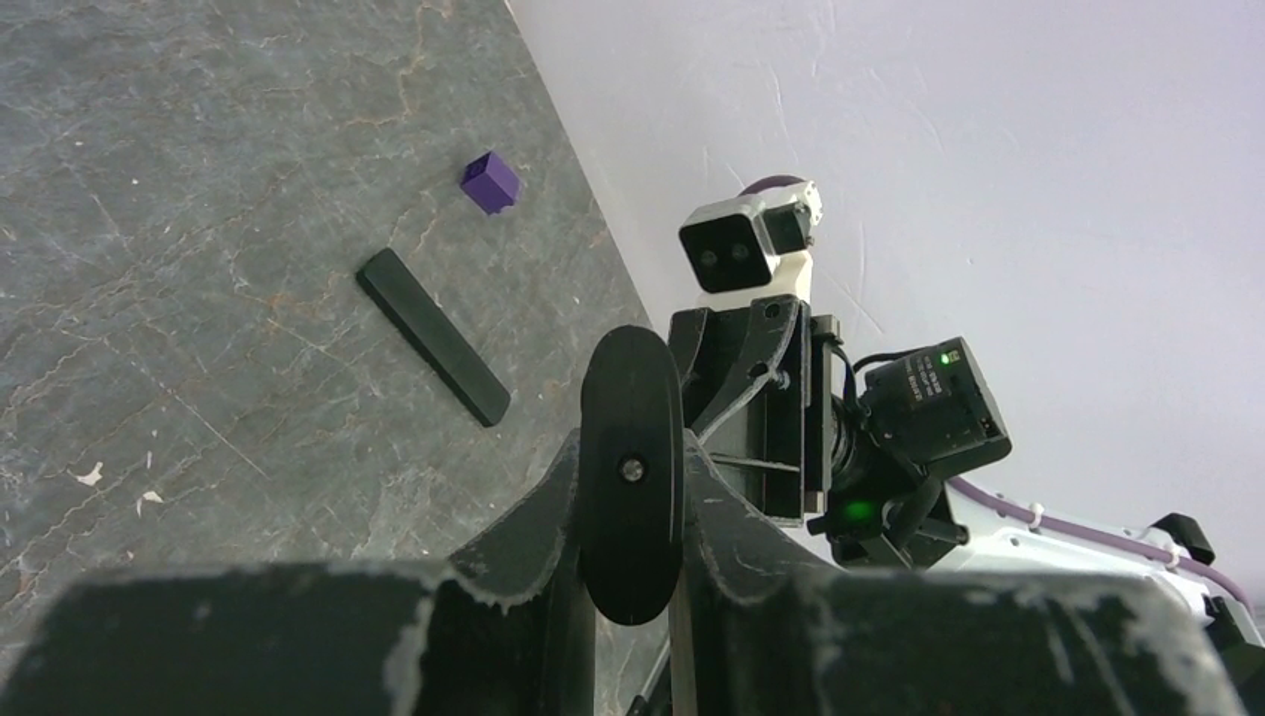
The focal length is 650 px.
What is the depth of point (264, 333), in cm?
36.8
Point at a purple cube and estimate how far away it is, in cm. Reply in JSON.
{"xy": [490, 182], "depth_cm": 56.4}
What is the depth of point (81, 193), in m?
0.31
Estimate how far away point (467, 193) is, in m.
0.57
